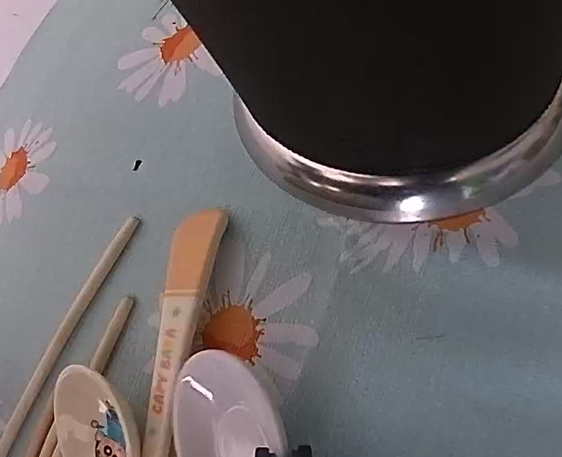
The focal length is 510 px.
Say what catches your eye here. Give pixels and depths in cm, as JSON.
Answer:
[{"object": "white spoon", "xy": [222, 424], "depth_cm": 12.5}]

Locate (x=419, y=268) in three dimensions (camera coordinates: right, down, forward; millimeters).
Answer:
(37, 10, 135)

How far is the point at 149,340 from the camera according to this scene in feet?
0.51

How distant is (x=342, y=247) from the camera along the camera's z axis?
14.5cm

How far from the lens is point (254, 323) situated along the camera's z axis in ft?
0.47

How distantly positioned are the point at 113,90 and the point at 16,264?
0.09 m

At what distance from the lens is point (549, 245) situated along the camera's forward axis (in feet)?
0.41

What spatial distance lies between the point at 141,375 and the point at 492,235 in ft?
0.37

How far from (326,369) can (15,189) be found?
16.7 cm

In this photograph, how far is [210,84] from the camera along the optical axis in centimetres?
19.1

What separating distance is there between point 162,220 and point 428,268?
0.293 feet

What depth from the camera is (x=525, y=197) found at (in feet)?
0.43

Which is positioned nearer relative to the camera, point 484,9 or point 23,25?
point 484,9

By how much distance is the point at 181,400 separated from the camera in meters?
0.13

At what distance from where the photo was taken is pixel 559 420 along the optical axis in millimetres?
106

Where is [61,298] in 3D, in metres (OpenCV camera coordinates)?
(-0.081, 0.023, 0.176)

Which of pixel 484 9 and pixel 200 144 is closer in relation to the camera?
pixel 484 9

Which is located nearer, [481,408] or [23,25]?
[481,408]
